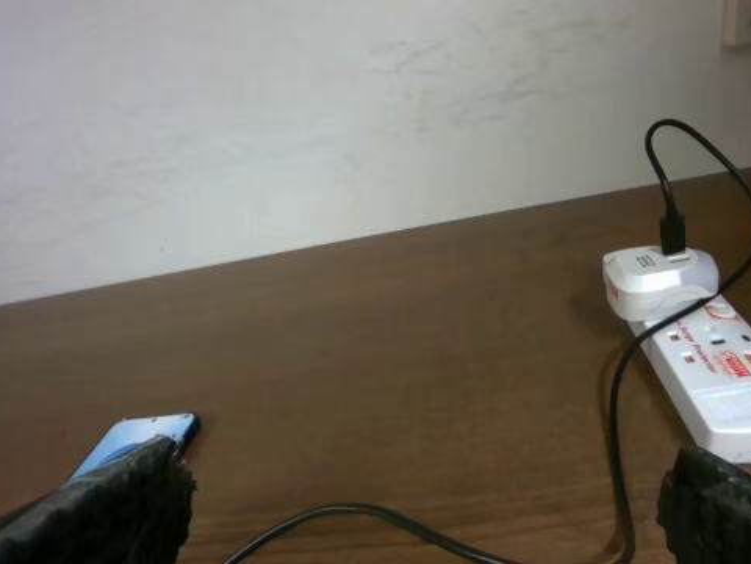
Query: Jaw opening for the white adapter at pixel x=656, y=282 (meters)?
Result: About 0.049 meters.
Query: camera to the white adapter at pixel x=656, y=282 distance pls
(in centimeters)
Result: About 33.8 centimeters.
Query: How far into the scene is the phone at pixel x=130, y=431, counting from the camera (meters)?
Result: About 0.378 meters.
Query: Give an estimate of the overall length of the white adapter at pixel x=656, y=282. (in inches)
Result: About 2.8 inches.
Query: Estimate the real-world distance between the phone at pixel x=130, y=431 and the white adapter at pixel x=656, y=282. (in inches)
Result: About 15.5 inches.
